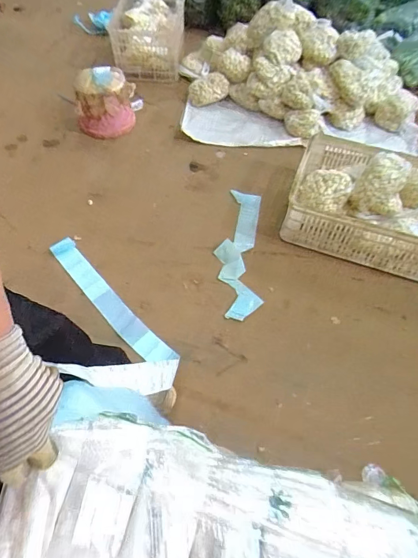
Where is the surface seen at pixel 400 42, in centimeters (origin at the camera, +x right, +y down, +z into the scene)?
(98.0, -121.0, 178.7)

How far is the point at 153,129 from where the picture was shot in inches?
61.28

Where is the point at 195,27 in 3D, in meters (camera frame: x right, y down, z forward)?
(-0.086, -1.601, 2.223)

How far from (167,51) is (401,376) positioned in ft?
5.438

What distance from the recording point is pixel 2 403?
30.0cm

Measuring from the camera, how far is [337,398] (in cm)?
92.6

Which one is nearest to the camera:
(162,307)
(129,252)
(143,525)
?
(143,525)

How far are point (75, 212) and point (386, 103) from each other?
137.7 centimetres

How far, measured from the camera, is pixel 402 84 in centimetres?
163.2

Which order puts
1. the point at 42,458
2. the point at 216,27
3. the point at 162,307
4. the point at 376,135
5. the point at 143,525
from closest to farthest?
1. the point at 42,458
2. the point at 143,525
3. the point at 162,307
4. the point at 376,135
5. the point at 216,27

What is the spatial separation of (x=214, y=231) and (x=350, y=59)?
103.4 centimetres

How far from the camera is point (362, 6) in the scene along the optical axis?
1.732 meters

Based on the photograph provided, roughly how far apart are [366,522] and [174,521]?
20.0 cm

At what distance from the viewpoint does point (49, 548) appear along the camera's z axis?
0.330 meters

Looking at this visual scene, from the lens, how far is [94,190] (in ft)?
4.406

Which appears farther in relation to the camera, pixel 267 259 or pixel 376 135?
pixel 376 135

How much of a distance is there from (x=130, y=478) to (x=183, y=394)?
547 millimetres

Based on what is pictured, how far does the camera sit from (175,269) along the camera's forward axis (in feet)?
3.733

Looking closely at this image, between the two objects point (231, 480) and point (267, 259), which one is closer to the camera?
point (231, 480)

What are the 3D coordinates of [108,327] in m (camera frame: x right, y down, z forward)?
(-0.292, 0.141, 1.018)

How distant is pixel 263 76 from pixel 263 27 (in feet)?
0.684

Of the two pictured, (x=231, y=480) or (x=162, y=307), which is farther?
(x=162, y=307)

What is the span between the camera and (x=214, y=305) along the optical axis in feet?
3.468
